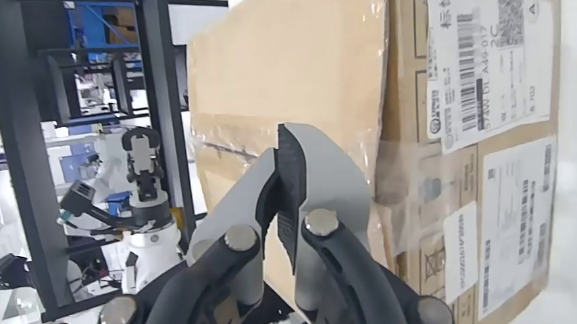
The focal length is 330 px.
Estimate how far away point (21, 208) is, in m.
0.64
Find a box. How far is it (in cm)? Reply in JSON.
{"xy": [413, 38], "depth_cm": 14.2}
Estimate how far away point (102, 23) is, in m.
3.65
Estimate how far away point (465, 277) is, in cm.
19.0
